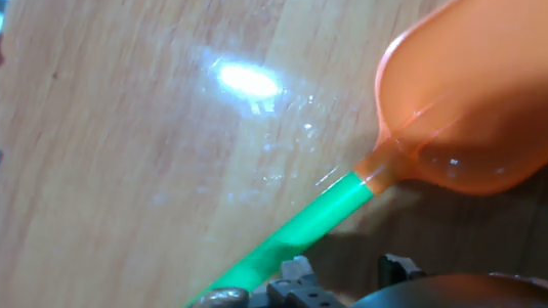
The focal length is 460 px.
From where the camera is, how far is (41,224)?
301mm

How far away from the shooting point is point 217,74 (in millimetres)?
286

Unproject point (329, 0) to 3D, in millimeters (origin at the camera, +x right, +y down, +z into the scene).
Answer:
(33, -91, 279)

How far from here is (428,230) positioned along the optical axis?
0.283 m

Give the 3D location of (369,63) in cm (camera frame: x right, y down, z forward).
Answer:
(5.7, -5.4, 28.0)

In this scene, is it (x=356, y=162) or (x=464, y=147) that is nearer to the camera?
(x=464, y=147)

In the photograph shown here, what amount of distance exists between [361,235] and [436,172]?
0.061 meters

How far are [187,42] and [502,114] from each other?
18.5cm

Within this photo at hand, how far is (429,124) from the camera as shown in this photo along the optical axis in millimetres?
263

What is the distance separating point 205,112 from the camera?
0.289 meters

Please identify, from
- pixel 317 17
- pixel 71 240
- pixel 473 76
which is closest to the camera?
pixel 473 76

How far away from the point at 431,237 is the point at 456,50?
11.1 centimetres

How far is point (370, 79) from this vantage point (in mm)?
280

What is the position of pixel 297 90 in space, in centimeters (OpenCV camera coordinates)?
(1.4, -3.9, 28.4)

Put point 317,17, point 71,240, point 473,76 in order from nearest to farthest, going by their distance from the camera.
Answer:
1. point 473,76
2. point 317,17
3. point 71,240

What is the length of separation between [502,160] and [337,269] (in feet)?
0.373

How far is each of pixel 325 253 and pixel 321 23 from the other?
0.461 feet

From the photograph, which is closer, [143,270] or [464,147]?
[464,147]

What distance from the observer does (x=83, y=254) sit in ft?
0.986

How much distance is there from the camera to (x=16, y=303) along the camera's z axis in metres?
0.307

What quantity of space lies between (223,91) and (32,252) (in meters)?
0.166

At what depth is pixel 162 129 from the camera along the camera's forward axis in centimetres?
29.1

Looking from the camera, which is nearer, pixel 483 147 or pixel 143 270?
pixel 483 147
